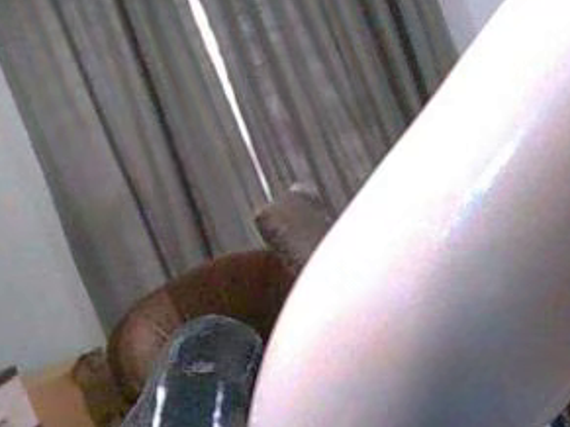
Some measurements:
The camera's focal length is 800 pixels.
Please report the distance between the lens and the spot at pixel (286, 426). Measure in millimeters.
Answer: 64 millimeters
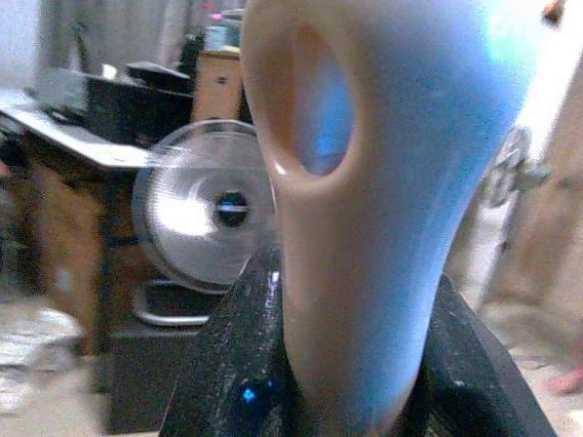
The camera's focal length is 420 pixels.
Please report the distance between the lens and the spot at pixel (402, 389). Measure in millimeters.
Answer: 60 millimeters
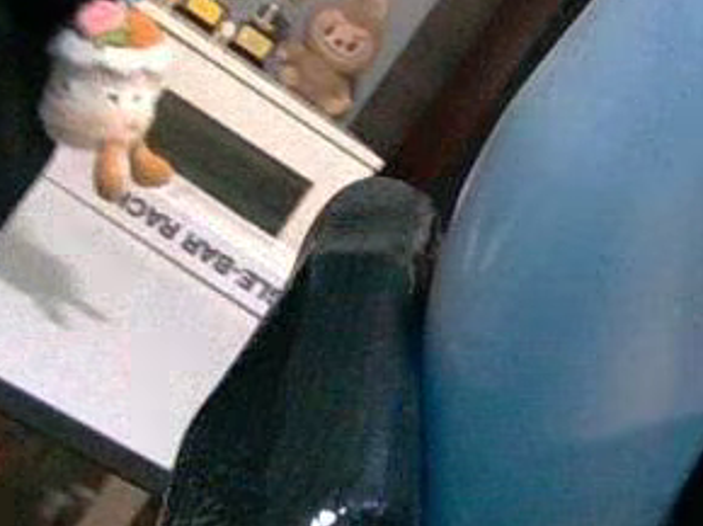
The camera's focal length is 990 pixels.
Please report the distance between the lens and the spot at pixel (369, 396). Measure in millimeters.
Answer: 63 millimeters
